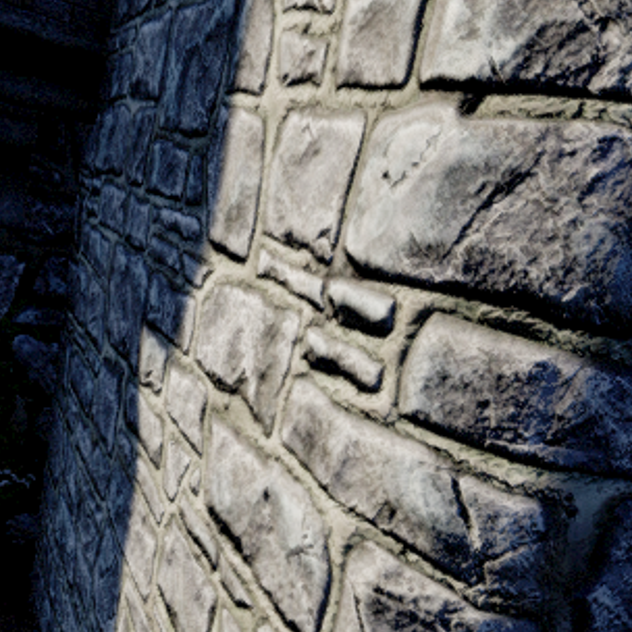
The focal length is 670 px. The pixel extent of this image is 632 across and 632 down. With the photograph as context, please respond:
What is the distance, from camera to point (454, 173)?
4.96 feet

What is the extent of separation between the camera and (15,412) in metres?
5.62

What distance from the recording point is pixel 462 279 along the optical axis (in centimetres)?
150

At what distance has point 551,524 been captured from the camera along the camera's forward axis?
1.44 metres

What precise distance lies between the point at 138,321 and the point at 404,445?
231 centimetres

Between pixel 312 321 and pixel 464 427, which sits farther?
pixel 312 321

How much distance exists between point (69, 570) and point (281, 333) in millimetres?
3411

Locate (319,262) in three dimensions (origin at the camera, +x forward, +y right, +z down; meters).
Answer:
(1.94, 0.02, -0.14)

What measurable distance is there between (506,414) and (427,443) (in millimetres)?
221

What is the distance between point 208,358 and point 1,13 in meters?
3.04

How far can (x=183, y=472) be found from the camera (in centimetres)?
279

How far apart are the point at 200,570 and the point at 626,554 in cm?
164

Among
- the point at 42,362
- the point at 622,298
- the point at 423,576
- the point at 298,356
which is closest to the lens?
the point at 622,298

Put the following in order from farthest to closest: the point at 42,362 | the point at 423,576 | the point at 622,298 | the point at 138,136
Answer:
the point at 42,362 → the point at 138,136 → the point at 423,576 → the point at 622,298

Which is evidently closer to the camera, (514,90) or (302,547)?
(514,90)

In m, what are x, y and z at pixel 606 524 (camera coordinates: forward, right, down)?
(1.45, 0.68, 0.49)

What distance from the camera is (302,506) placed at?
1888 millimetres

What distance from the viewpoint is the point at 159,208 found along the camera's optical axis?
3.43m

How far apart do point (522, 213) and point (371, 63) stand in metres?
0.65

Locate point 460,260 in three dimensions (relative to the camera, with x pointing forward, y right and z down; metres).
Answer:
(1.50, 0.33, -0.12)

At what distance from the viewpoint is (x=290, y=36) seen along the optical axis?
2258 mm

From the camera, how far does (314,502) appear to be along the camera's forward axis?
6.00 ft
